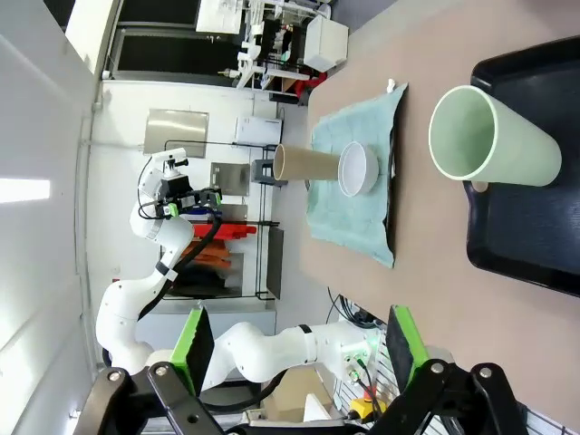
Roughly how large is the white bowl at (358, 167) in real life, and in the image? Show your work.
Actual size ≈ 10.7 cm
Endpoints: (358, 142), (358, 193)
Size in the image = 193 − 142 = 51 px
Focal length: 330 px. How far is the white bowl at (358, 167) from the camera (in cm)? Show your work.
Depth = focal length × actual size / size in the image = 330 × 10.7 / 51 = 69.2 cm
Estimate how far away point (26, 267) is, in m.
2.015
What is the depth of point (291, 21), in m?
2.772
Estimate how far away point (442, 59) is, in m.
0.468
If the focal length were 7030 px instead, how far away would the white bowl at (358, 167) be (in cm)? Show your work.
Depth = focal length × actual size / size in the image = 7030 × 10.7 / 51 = 1474.9 cm
